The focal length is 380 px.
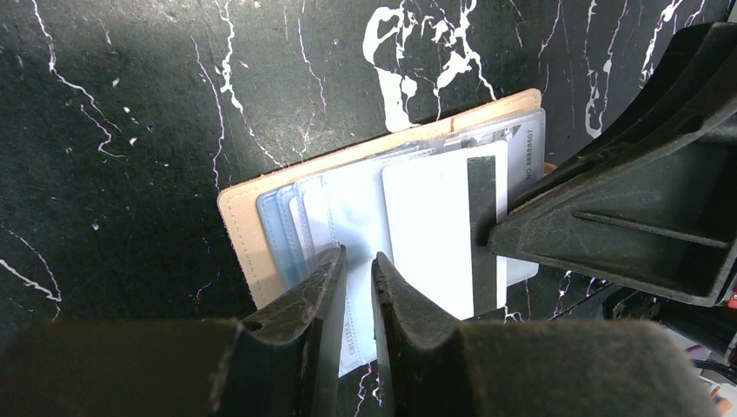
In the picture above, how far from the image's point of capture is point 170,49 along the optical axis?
0.109 metres

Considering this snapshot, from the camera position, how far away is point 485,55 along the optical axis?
0.540 feet

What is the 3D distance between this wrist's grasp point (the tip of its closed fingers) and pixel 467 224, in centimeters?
5.1

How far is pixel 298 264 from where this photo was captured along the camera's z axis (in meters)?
0.148

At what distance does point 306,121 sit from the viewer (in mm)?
136

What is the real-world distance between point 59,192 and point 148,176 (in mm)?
23

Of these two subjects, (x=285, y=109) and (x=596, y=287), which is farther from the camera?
(x=596, y=287)

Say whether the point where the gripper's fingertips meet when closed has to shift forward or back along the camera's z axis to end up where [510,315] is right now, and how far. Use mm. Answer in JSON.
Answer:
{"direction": "forward", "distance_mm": 101}

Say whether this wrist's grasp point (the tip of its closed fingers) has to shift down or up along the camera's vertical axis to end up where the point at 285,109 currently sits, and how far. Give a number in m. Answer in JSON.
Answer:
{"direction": "up", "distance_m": 0.053}

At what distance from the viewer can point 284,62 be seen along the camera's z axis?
0.125 metres

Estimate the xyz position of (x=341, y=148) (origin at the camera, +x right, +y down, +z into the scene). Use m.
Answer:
(-0.008, -0.025, 0.147)

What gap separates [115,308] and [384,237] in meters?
0.100

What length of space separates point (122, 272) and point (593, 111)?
24.6 centimetres

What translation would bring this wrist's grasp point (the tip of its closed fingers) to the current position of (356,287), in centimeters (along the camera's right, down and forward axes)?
(0.0, 1.4, 1.1)

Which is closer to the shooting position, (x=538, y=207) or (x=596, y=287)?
(x=538, y=207)

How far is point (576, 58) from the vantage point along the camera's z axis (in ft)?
0.637

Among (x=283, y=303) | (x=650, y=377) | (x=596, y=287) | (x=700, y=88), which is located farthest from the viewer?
(x=596, y=287)

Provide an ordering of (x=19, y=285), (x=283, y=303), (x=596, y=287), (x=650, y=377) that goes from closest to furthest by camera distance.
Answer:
(x=650, y=377)
(x=283, y=303)
(x=19, y=285)
(x=596, y=287)

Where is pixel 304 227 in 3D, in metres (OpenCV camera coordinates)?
(-0.022, 0.006, 0.143)

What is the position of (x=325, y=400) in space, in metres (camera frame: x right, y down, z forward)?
(-0.008, 0.043, 0.085)

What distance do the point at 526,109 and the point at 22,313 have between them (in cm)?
21.3

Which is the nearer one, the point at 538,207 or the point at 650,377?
the point at 650,377

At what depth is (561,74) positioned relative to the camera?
193mm

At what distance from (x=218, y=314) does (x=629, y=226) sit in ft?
0.531

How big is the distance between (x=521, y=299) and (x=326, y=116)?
187 mm

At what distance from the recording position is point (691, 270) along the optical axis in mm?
142

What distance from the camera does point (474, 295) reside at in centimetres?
17.8
